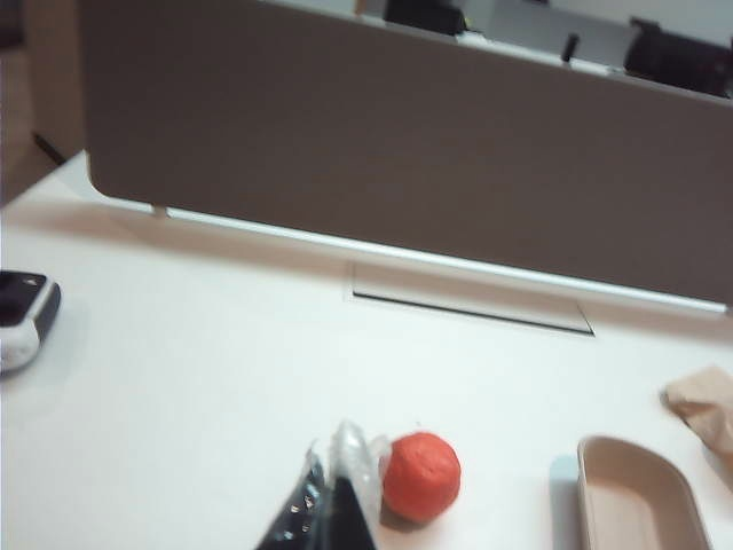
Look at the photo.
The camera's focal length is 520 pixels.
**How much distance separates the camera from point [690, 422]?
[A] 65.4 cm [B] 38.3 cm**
[A]

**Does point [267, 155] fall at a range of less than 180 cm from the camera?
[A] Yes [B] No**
[A]

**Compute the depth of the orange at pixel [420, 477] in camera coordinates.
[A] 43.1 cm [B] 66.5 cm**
[A]

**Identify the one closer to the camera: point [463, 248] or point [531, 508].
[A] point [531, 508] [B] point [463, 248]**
[A]

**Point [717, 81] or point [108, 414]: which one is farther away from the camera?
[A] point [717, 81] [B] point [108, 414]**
[A]

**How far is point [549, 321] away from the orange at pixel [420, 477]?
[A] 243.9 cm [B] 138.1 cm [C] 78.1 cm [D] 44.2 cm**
[D]

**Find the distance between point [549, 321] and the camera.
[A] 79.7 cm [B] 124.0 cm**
[A]

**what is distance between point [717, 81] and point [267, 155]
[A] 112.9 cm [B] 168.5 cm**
[B]

